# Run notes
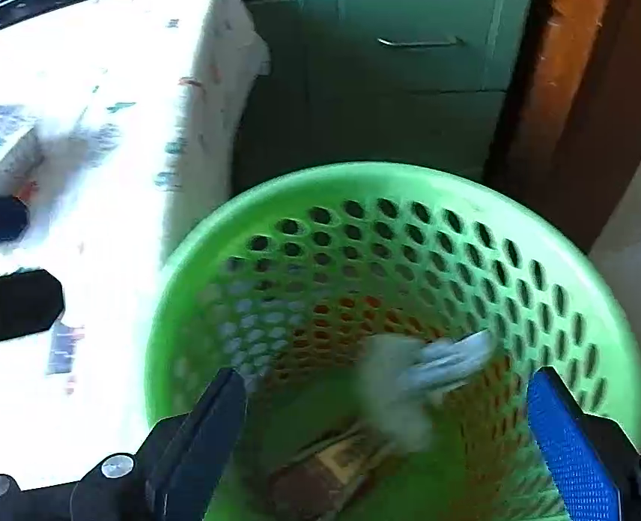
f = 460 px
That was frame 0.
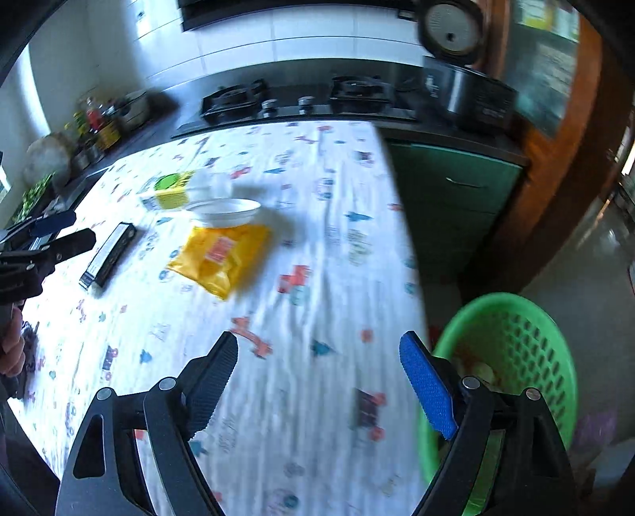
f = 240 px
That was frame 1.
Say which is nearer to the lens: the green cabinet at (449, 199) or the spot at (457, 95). the spot at (457, 95)
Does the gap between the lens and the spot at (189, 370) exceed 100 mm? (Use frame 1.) no
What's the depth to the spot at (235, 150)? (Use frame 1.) 423 mm
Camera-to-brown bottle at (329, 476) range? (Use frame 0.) 333 mm
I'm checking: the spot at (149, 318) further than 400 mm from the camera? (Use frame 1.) no
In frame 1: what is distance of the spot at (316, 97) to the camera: 660 mm
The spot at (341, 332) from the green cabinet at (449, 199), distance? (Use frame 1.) 649 mm
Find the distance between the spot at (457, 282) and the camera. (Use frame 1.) 1051 mm
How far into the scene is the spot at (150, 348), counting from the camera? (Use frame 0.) 210 mm
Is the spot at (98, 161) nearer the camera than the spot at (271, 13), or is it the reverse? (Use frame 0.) the spot at (98, 161)
